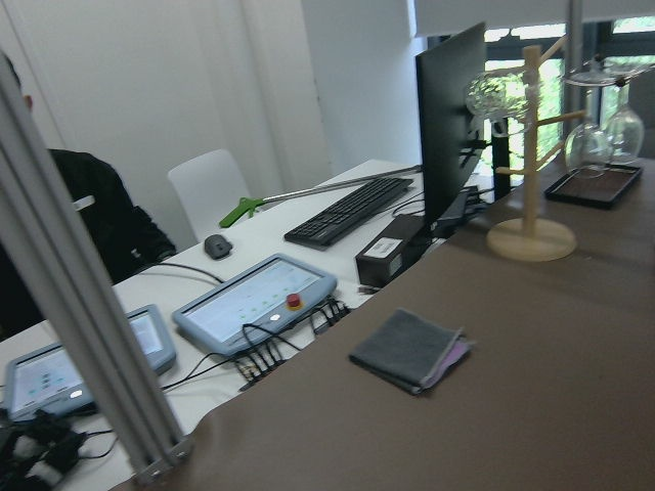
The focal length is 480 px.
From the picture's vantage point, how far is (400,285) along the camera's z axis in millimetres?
782

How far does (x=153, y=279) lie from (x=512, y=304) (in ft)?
2.548

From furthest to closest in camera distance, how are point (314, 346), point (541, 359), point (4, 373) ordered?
point (4, 373) → point (314, 346) → point (541, 359)

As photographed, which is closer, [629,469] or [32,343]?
[629,469]

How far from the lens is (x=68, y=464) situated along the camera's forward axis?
2.147 feet

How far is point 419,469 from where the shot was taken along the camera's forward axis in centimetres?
49.7

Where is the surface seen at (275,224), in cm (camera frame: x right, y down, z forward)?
(-13.0, -5.9, 118.3)

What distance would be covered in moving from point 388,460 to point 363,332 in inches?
8.29

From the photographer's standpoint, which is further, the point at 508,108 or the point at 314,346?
the point at 508,108

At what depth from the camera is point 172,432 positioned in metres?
0.554

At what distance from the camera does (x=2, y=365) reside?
906 millimetres

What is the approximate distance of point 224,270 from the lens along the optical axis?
1060 millimetres

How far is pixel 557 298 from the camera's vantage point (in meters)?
0.666

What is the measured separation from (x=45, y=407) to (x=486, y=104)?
0.887m

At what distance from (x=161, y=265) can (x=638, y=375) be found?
37.80 inches

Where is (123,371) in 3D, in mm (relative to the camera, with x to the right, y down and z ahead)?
(-205, 124, 477)

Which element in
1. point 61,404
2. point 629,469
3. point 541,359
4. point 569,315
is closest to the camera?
point 629,469

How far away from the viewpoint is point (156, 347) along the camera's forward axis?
0.856 m

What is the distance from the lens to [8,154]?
35.7cm

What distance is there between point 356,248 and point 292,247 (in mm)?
155

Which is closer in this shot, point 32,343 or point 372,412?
point 372,412

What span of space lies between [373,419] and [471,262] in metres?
0.346

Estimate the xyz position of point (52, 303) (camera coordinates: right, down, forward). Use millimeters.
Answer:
(-238, 48, 411)
